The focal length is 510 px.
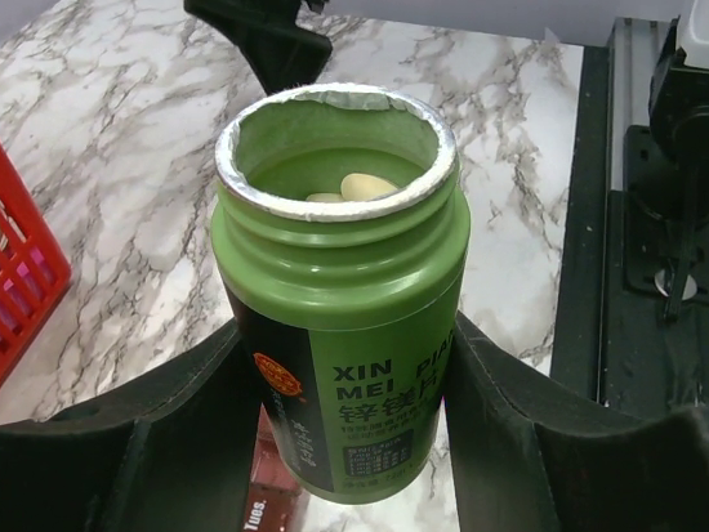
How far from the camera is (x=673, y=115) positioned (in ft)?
1.065

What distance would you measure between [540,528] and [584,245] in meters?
0.391

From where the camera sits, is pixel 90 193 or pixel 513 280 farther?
pixel 90 193

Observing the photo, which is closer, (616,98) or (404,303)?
(404,303)

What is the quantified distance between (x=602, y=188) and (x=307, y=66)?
0.285 m

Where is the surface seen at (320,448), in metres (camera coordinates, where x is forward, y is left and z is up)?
(0.114, 0.008, -0.041)

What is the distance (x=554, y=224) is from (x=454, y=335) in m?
0.342

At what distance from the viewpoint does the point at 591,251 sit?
40.9cm

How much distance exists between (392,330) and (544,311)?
1.052 ft

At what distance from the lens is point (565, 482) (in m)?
0.051

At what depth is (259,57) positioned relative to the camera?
1.185ft

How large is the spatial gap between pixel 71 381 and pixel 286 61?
276mm

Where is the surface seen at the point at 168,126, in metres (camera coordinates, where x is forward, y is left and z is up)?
(0.532, 0.194, 0.146)

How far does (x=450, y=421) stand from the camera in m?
0.127

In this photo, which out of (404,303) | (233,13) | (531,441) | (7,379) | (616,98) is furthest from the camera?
(616,98)

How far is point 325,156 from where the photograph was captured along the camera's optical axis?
0.353ft

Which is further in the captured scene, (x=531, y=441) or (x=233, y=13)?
(x=233, y=13)

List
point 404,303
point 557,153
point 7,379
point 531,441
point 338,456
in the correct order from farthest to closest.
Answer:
point 557,153
point 7,379
point 338,456
point 404,303
point 531,441

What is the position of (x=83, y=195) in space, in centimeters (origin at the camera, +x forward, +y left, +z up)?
(47.8, 25.3, 6.6)

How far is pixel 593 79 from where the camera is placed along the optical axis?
0.549 m

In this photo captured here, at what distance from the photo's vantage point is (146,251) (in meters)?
0.433

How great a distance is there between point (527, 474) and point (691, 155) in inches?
13.90

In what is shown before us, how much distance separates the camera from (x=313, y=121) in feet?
0.336
